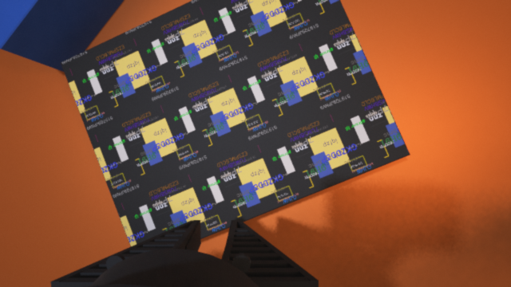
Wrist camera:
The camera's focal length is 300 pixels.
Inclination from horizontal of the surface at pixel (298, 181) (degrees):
0
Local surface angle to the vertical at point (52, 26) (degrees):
0
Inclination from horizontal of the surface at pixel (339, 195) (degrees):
0
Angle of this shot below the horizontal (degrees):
84
